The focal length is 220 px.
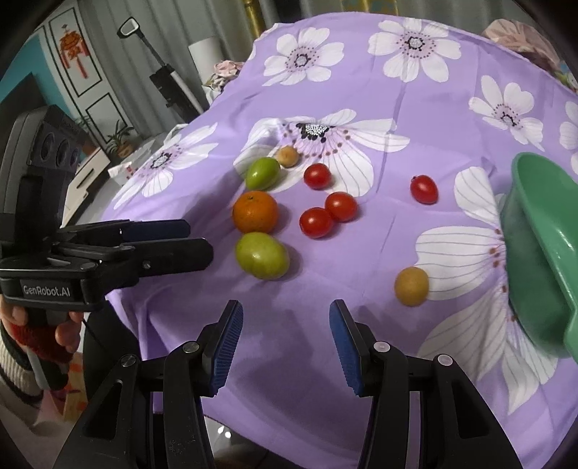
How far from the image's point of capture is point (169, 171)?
0.331 metres

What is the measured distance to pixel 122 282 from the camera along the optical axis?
0.077 metres

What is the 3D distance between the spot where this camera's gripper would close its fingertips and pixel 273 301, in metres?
0.039

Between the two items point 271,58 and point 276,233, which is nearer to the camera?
point 276,233

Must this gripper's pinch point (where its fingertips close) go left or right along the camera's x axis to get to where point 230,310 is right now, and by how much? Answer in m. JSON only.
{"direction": "left", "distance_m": 0.028}

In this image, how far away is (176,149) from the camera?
0.378 meters

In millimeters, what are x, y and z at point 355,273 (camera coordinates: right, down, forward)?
(52, 20, 166)

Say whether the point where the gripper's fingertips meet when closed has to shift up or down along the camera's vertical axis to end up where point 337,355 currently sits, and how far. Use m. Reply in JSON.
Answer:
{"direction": "down", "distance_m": 0.034}

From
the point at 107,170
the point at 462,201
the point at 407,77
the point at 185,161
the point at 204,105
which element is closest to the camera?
the point at 462,201

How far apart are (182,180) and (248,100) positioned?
0.296 meters

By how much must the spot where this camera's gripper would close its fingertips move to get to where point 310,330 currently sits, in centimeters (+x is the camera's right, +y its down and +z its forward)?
(1.4, 2.1, 1.7)

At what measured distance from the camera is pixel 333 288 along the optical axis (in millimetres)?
163

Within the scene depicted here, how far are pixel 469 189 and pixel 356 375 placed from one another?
210 mm

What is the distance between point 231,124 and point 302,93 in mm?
189

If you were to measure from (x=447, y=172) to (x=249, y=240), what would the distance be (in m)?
0.219

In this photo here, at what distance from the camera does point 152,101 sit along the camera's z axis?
1381 millimetres

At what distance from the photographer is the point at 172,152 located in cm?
37.3

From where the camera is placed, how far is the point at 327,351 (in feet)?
0.440

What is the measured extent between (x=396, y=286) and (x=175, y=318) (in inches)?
6.41

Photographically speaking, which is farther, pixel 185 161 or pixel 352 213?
pixel 185 161

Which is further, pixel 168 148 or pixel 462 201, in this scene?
pixel 168 148

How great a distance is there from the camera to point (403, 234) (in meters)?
0.178

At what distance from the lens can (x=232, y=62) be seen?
1.935 feet

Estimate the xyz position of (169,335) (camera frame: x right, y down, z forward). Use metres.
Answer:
(-0.085, 0.063, 0.134)

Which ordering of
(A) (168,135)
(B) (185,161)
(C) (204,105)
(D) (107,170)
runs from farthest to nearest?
(D) (107,170) → (C) (204,105) → (A) (168,135) → (B) (185,161)

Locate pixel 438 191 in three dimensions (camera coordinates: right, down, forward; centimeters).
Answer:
(15.6, -5.8, 18.7)

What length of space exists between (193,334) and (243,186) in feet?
0.556
